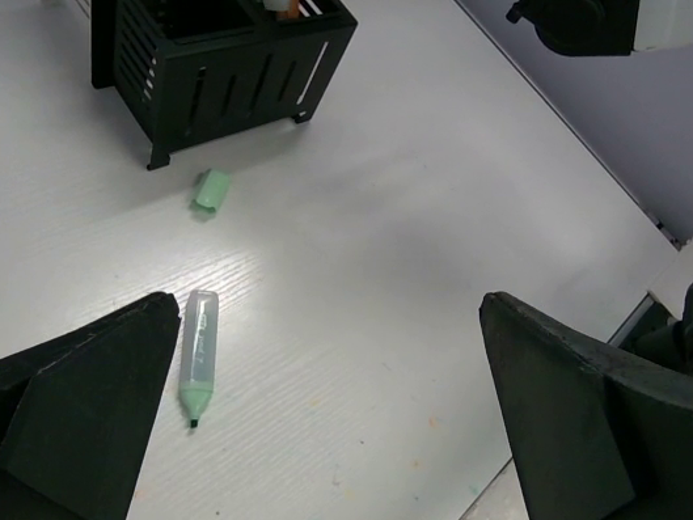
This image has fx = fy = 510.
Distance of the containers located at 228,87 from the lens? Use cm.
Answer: Somewhere near 41.1 centimetres.
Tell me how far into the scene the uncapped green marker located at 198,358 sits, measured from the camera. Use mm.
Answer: Around 384 millimetres.
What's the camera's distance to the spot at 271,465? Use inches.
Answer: Roughly 14.7 inches from the viewpoint.
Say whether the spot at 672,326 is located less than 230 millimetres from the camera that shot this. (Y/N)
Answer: N
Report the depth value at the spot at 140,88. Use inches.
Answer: It's 16.3 inches away.
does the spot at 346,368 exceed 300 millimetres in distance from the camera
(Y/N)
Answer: Y
